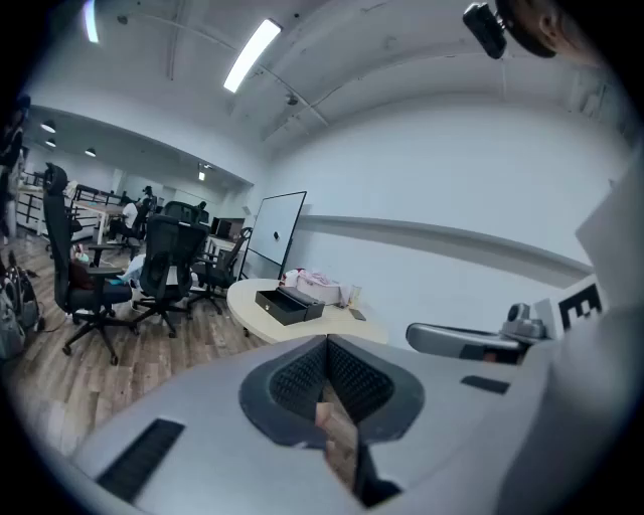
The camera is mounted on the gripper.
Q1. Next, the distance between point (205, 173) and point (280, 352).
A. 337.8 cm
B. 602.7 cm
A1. B.

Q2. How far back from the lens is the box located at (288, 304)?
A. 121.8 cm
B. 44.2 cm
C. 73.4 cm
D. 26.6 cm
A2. C.

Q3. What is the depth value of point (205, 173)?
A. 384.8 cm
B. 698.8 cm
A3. A.

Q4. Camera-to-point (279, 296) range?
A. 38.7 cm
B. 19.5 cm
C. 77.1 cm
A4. C.

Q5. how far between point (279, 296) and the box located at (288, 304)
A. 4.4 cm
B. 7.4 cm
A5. B.

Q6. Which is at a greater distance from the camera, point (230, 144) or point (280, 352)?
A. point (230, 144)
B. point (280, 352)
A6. A.

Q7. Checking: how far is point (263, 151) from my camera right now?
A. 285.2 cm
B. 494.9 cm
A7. A.

